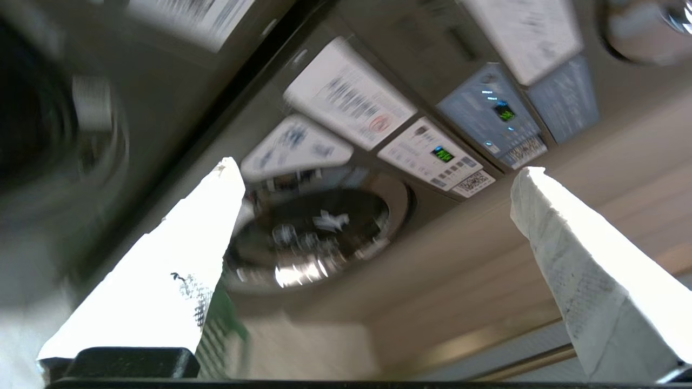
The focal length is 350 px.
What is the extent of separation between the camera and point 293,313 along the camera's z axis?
137.4 cm

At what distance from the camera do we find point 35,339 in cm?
83.1

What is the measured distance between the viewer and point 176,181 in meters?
0.600

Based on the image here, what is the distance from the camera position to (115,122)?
0.463 m

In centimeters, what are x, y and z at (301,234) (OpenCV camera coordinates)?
(-9.5, 8.1, 80.9)

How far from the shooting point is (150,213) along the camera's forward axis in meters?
0.647

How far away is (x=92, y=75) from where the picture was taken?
0.384 metres

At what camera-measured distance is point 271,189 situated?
633 millimetres

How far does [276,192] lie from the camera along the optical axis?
0.646 m

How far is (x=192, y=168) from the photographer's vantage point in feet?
1.913

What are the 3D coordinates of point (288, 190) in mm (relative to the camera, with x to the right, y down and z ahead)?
(-100, -14, 650)
